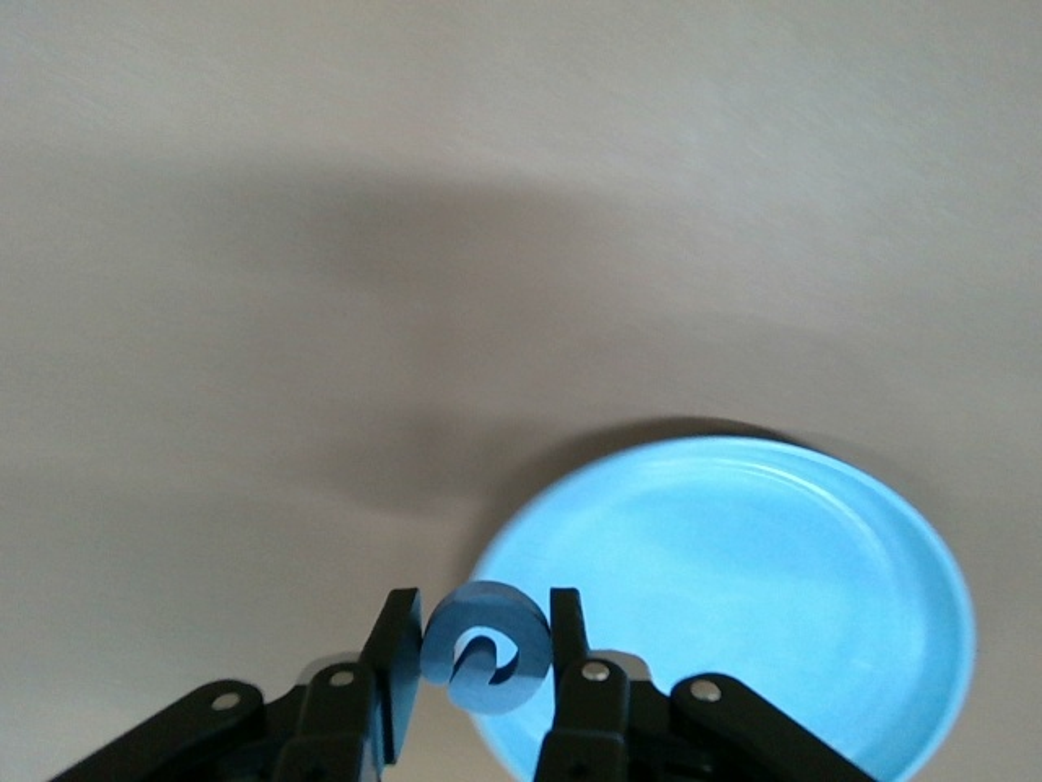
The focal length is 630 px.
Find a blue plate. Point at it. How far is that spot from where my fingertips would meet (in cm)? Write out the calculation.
Where the fingertips would meet: pixel (483, 623), depth: about 16.4 cm
Blue plate: pixel (754, 561), depth: about 25.5 cm
Ahead = object depth - fingertip depth = 25.5 - 16.4 = 9.1 cm
Right of the fingertips: about 10.4 cm
Down from the fingertips: about 0.8 cm
Total distance = sqrt(ahead^2 + right^2 + down^2) = sqrt(9.1^2 + 10.4^2 + 0.8^2) = 13.8 cm
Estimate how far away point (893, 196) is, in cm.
21.6
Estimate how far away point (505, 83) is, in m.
0.214
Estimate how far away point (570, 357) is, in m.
0.241
